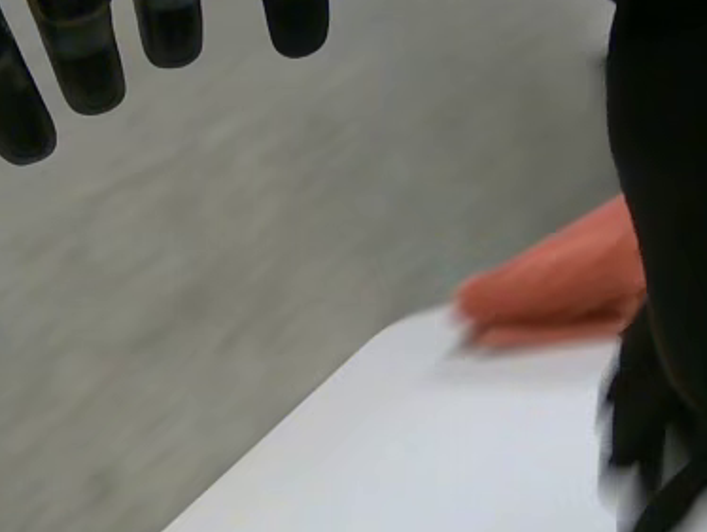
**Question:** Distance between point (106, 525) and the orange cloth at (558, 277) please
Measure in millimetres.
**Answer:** The estimated distance from the orange cloth at (558, 277) to point (106, 525) is 446 mm.

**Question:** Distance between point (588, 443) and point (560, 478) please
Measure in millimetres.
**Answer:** The estimated distance from point (560, 478) to point (588, 443) is 35 mm.

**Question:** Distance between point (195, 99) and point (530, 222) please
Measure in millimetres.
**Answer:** The estimated distance from point (530, 222) to point (195, 99) is 674 mm.

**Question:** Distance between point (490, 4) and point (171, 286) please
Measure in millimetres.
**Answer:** The estimated distance from point (171, 286) to point (490, 4) is 881 mm.

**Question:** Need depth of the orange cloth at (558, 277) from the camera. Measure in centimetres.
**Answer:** Relative to the camera, the orange cloth at (558, 277) sits at a depth of 60.8 cm.

